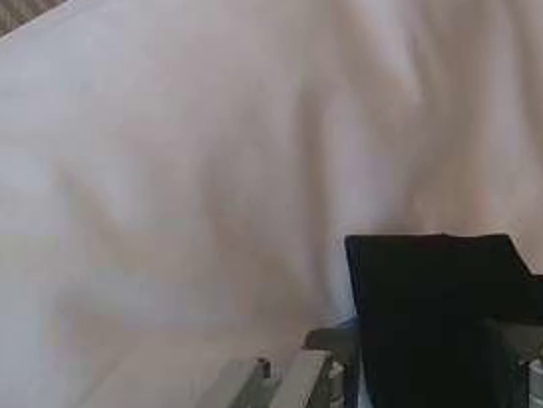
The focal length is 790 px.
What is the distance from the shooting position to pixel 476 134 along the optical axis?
0.918ft

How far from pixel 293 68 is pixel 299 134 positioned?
1.01 inches

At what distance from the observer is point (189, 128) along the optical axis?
22.0 centimetres

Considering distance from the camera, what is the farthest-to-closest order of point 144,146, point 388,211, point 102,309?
point 388,211, point 144,146, point 102,309

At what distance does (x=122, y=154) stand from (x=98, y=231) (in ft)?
0.08

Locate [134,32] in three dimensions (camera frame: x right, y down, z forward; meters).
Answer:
(-0.041, -0.052, 0.242)

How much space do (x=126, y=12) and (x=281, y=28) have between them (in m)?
0.05

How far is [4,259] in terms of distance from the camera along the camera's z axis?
185 millimetres

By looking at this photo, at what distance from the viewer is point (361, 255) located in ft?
0.72

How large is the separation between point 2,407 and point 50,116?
0.261 feet

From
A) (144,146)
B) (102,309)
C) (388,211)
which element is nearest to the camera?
(102,309)

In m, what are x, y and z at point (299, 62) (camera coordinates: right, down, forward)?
(0.009, -0.045, 0.249)

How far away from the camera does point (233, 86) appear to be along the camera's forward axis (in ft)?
0.77

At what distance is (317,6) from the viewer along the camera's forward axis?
269 mm

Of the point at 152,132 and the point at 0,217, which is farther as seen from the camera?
the point at 152,132

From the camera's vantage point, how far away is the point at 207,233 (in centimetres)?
20.5

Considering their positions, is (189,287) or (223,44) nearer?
(189,287)

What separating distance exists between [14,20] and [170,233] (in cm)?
24.7

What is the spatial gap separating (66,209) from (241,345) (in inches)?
2.09

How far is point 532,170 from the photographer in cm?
29.0

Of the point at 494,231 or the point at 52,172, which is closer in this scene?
the point at 52,172

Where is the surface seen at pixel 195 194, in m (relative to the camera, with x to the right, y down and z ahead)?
(-0.019, -0.003, 0.209)

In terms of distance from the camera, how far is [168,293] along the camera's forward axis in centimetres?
19.3
